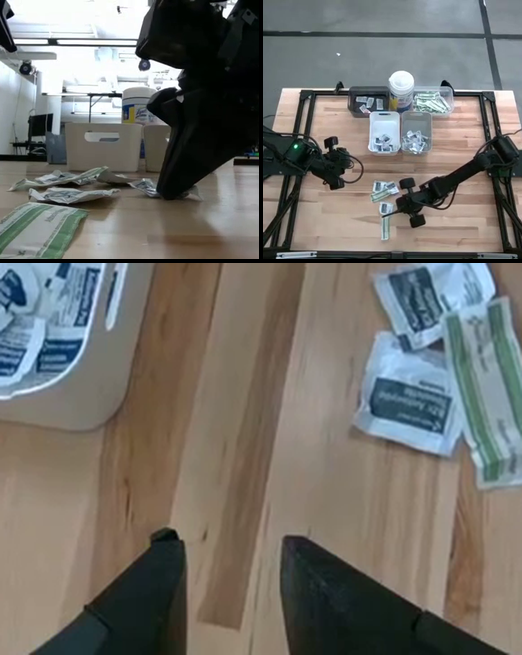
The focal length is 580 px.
The scene depth at the spot at 20,326 is 30.1 cm.
The spot at 20,326 and the spot at 250,386 sit about 12.9 cm from each other.
The camera sees the spot at 84,598 at a depth of 27.7 cm.
Relative to the camera, the spot at 250,573 sits at a depth of 27.8 cm.
A string stretched from the spot at 397,314 to the spot at 84,598 would measure 21.0 cm.
The range from the camera to the spot at 397,314 is 30.3 cm.
The spot at 58,422 has a depth from the camera of 28.2 cm.
